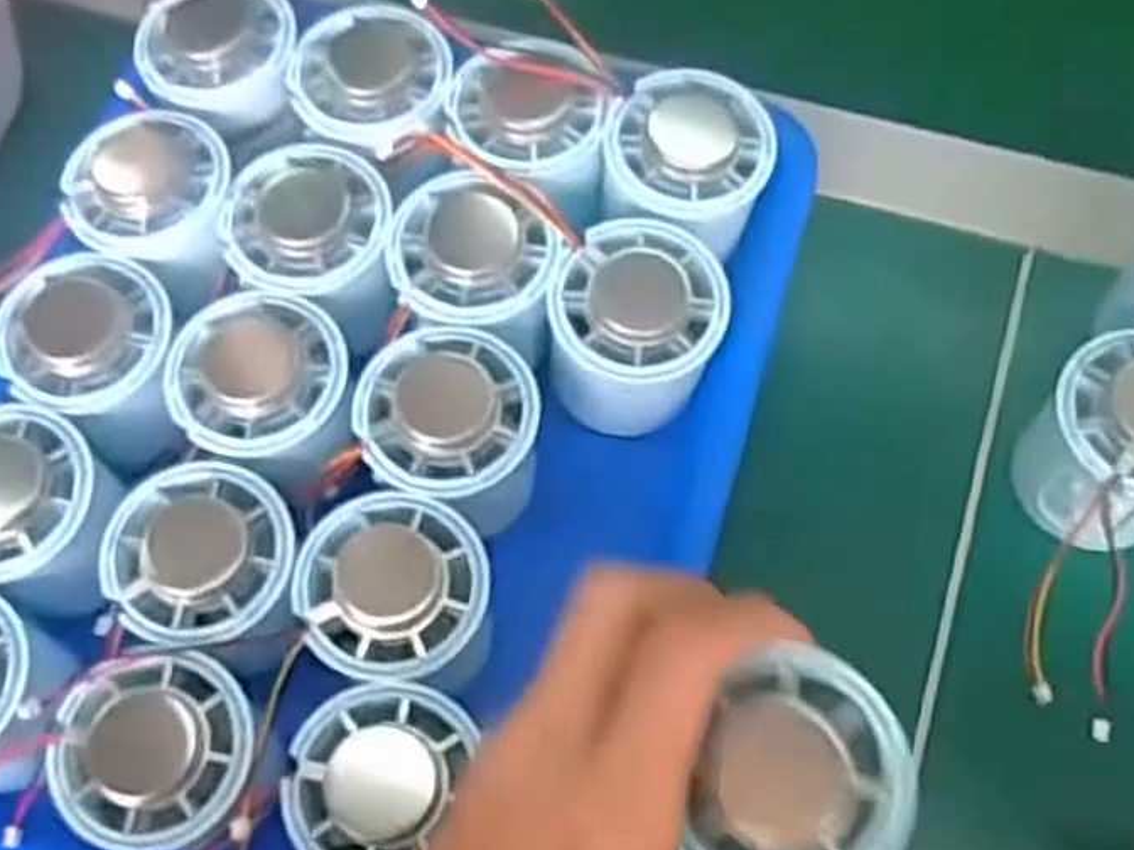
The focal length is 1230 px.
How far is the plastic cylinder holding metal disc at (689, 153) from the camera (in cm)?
41.1
